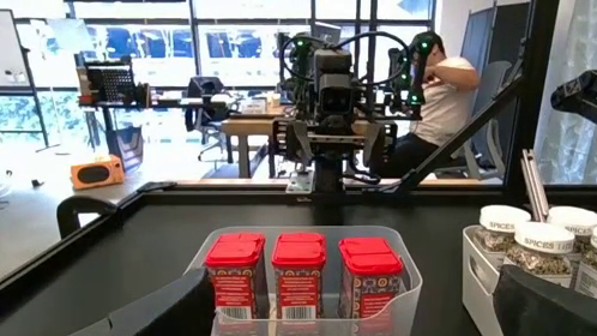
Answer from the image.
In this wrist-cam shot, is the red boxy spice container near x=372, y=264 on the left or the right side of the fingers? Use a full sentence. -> Relative to the end effector, the red boxy spice container near x=372, y=264 falls on the right.
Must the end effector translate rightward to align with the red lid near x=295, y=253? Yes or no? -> no
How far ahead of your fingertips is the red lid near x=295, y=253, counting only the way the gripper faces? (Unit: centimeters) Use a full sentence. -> The axial distance from the jaws to the red lid near x=295, y=253 is 20.3 cm.
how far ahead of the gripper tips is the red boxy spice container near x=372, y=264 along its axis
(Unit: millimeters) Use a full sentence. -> The red boxy spice container near x=372, y=264 lies ahead of the gripper tips, along the gripper axis, by 185 mm.
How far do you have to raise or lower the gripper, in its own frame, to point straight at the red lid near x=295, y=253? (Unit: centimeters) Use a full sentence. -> In the end effector's frame, the vertical correction needed to align with the red lid near x=295, y=253 is 8.4 cm down.
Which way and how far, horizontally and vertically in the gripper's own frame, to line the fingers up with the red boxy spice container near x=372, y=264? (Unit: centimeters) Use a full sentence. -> In the end effector's frame, pointing the fingers straight at the red boxy spice container near x=372, y=264 calls for a shift of 3.2 cm to the right and 8.5 cm down.
